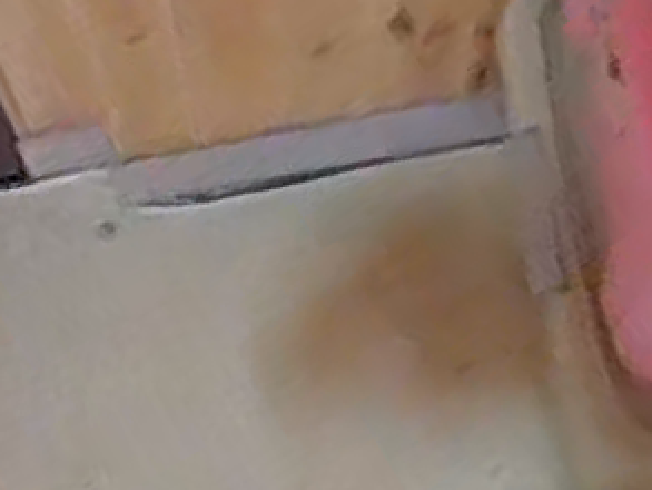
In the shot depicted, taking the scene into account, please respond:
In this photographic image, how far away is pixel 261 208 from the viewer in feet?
4.821

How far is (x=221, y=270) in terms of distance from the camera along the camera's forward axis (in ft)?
4.691

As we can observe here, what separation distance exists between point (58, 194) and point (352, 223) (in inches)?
11.97

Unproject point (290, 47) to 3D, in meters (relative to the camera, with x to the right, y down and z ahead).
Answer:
(-0.033, -0.183, 1.306)

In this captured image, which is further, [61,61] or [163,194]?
[163,194]

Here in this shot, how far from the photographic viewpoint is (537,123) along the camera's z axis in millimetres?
1087

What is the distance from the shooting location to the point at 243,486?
1.338 metres

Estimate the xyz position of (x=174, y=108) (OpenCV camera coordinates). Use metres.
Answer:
(-0.140, -0.127, 1.300)

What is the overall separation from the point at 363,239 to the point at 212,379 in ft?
0.727

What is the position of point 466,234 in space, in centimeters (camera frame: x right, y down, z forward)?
(14.4, -1.1, 146.7)

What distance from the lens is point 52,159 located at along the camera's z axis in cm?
143.2

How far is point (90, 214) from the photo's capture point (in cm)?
141.9

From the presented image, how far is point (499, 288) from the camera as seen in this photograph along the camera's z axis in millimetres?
1442

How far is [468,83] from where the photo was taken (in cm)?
136.9

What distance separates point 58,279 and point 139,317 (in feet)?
0.309

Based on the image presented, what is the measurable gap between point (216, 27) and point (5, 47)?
0.634ft

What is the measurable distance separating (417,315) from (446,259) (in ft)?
0.229

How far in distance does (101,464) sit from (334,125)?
40.8 centimetres

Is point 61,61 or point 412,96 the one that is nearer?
point 61,61

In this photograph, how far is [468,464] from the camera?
1375 millimetres

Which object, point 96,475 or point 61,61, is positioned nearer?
point 61,61
